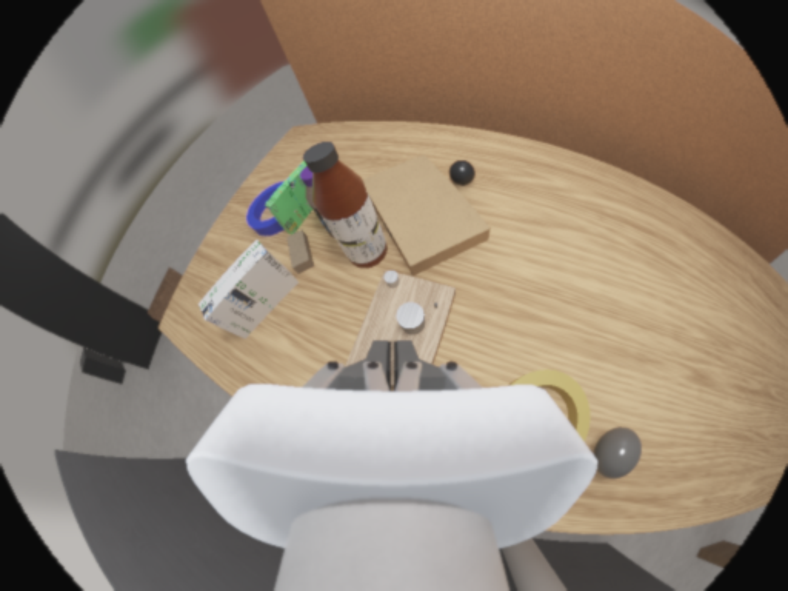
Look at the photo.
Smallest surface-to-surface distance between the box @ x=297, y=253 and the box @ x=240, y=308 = 0.7 cm
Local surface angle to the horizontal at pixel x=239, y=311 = 90 deg
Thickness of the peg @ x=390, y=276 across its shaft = 1.5 cm
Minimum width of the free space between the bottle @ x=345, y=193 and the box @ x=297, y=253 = 5.0 cm
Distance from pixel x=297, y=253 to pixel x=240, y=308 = 10.9 cm
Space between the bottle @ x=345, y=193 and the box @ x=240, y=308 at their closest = 7.7 cm
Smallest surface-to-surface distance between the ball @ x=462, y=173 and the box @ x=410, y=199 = 0.9 cm
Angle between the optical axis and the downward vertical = 26 deg
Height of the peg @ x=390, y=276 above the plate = 1.4 cm
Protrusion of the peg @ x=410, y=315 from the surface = 2.5 cm
